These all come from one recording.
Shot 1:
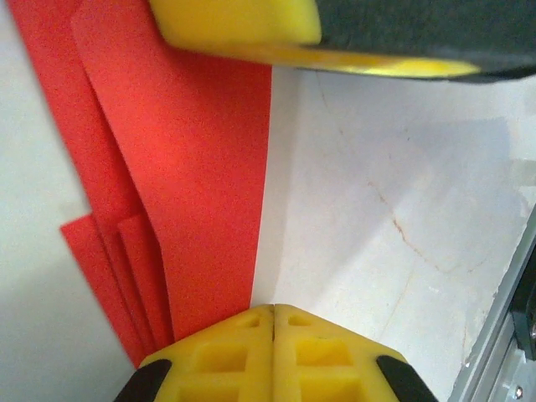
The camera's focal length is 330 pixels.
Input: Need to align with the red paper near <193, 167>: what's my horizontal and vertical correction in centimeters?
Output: 1.9 cm left and 4.6 cm up
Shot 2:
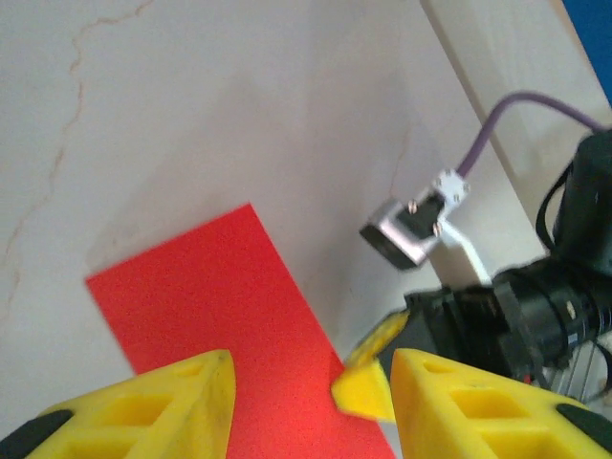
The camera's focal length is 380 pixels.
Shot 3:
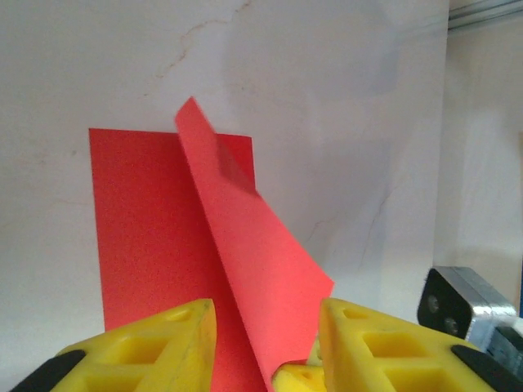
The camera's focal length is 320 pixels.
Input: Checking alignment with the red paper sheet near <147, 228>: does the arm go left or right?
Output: left
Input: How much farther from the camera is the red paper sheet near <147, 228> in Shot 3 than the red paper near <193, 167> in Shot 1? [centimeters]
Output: 7.5 cm
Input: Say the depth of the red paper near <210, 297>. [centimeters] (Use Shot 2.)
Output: 20.6 cm
